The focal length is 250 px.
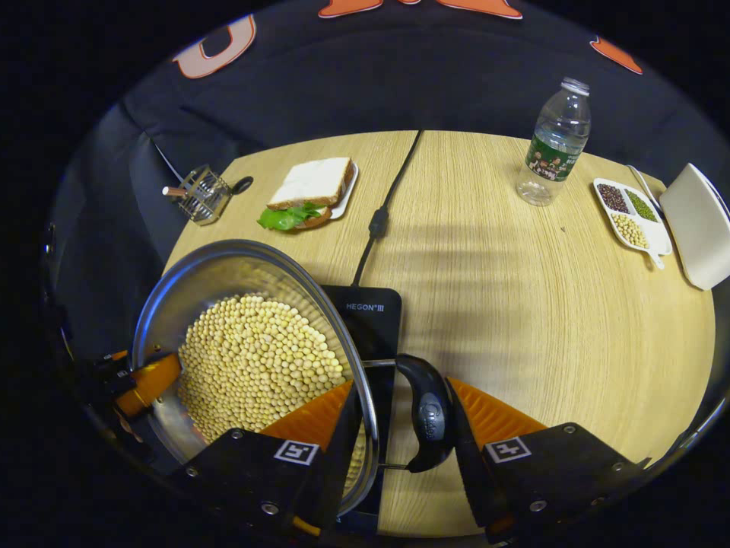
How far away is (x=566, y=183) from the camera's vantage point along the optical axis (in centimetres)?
28.2

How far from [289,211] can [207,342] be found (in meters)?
0.214

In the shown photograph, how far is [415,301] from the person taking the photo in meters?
0.258

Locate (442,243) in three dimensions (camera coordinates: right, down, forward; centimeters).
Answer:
(9.4, -4.2, 28.3)

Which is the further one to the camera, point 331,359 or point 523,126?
point 523,126

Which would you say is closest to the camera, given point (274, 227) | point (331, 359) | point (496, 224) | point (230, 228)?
point (331, 359)

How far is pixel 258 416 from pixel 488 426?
0.589 ft

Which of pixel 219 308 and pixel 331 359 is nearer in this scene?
pixel 331 359

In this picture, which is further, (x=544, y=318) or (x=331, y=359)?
(x=544, y=318)

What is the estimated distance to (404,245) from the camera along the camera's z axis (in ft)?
0.965

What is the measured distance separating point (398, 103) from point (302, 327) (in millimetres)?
528

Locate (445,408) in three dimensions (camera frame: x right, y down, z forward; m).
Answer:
(0.038, 0.078, 0.102)

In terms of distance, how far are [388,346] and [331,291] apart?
0.081 metres

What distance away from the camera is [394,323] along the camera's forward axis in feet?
0.665

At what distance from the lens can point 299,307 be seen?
19.8 centimetres

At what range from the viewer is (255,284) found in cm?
20.7

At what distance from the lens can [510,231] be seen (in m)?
0.268

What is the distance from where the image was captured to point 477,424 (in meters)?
0.079

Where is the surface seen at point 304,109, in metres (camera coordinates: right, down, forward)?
(-0.166, -0.451, 0.457)

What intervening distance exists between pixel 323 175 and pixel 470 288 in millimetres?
270

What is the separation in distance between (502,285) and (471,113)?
44.8 cm

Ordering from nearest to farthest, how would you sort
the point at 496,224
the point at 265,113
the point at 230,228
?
the point at 496,224, the point at 230,228, the point at 265,113

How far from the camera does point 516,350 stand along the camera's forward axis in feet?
0.667
